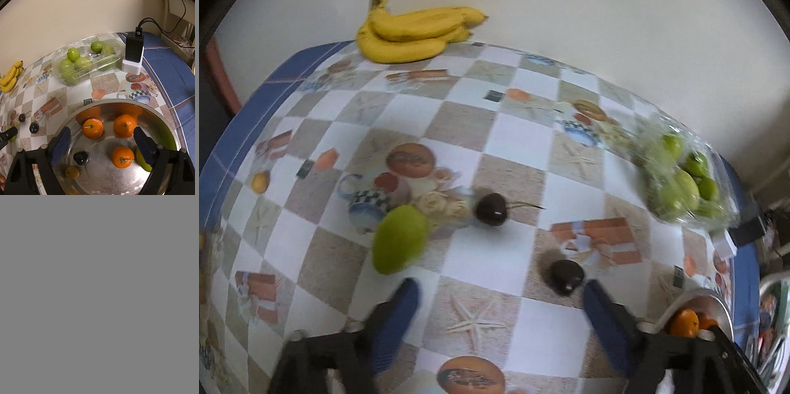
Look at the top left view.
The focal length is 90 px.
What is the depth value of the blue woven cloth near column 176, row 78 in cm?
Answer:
Approximately 18.7 centimetres.
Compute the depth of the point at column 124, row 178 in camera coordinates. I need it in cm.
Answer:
Its depth is about 11.3 centimetres.
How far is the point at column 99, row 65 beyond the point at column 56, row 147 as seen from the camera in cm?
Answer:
Around 14.2 centimetres, I think.
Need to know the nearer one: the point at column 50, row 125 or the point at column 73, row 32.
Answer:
It's the point at column 50, row 125.
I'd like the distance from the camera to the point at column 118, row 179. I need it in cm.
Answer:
Close to 11.4 centimetres.
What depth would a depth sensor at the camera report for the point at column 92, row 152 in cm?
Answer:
Looks like 15.1 centimetres.
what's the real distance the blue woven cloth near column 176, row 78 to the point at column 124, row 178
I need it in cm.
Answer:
Close to 28.3 centimetres.
